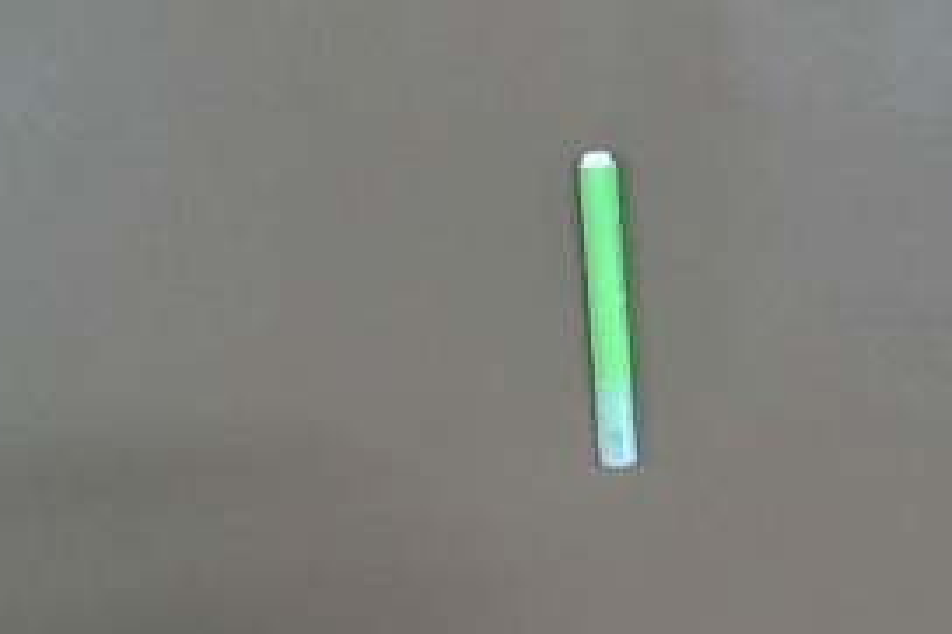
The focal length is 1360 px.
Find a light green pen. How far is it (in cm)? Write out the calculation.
Pixel: (596, 176)
Opposite edges: (597, 151), (619, 466)
Span in the image = sqrt((619 - 597)^2 + (466 - 151)^2) = 316 px
True span: about 13.3 cm
Depth = focal length * true span / span in the image = 1360 * 13.3 / 316 = 57.2 cm
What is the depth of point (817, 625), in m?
0.591
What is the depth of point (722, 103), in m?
0.566
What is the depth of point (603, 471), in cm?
58.5
